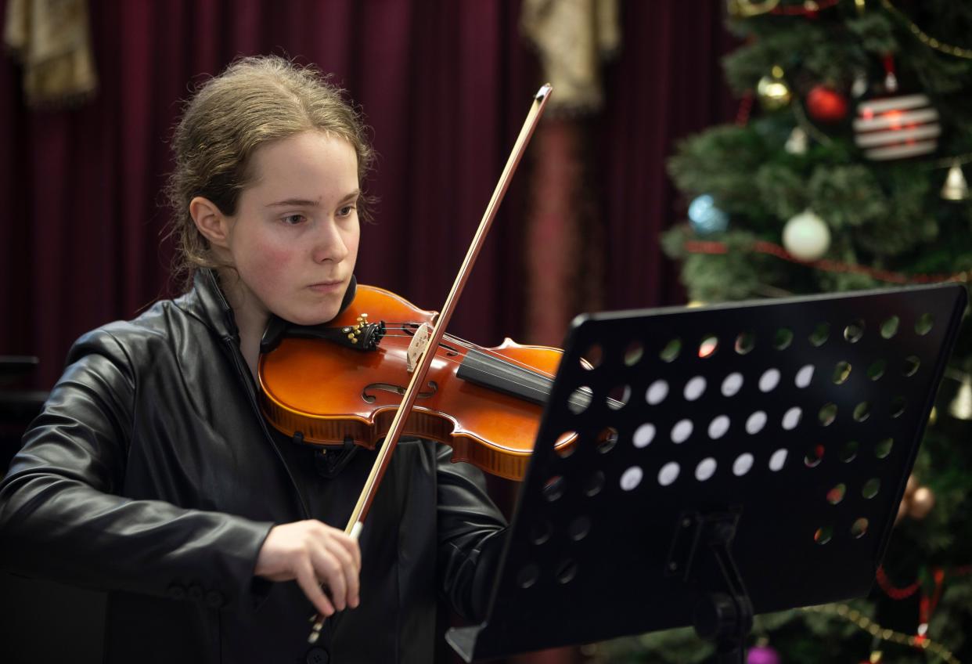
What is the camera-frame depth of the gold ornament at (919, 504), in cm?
403.9
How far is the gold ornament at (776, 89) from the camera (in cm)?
430.5
